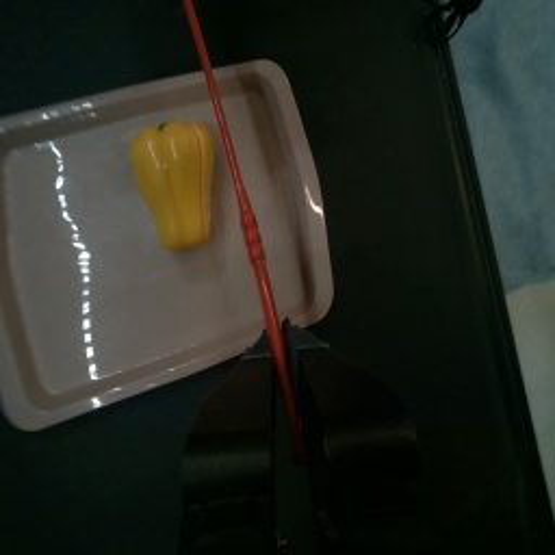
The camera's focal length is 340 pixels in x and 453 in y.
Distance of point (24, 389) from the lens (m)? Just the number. 0.194
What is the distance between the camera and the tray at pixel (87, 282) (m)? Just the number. 0.206
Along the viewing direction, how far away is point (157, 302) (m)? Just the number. 0.212
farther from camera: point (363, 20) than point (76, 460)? yes
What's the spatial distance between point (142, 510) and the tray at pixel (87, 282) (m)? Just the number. 0.109
